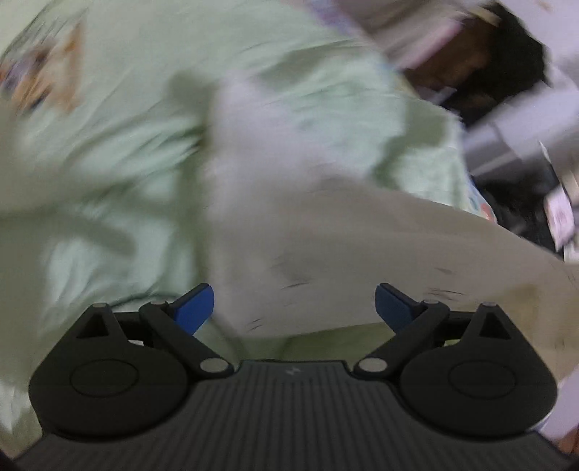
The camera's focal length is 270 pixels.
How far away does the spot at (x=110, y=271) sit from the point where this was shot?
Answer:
179 mm
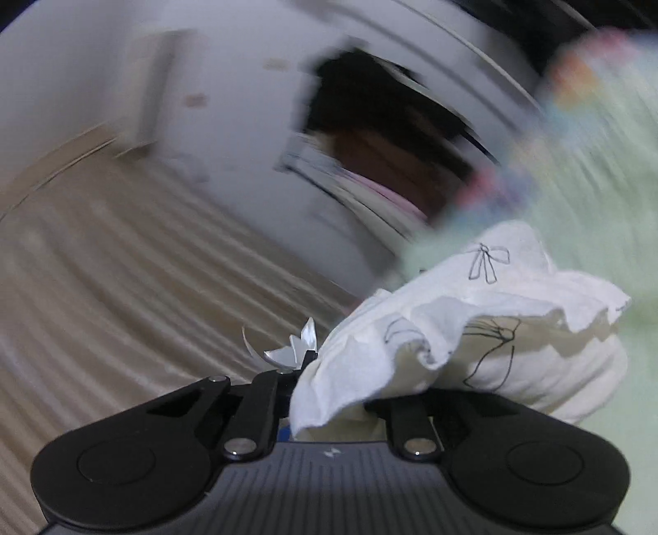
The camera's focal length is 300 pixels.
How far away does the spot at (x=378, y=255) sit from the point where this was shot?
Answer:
1640 mm
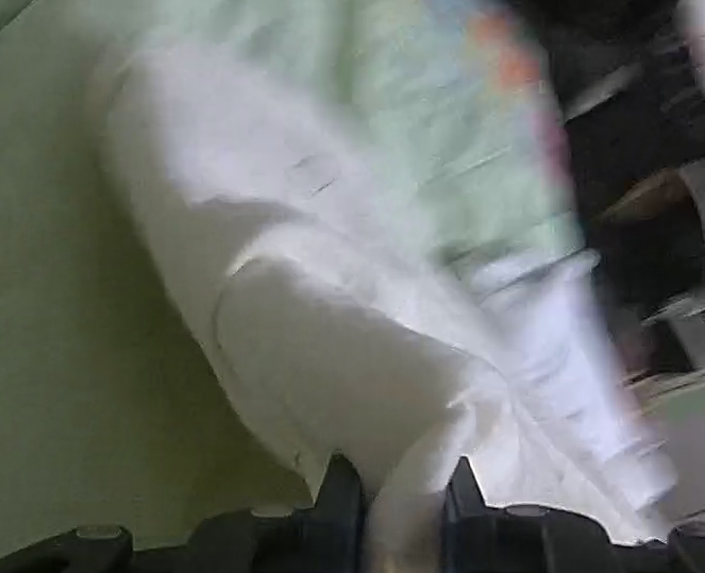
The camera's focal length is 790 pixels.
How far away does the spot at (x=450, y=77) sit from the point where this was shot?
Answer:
764 mm
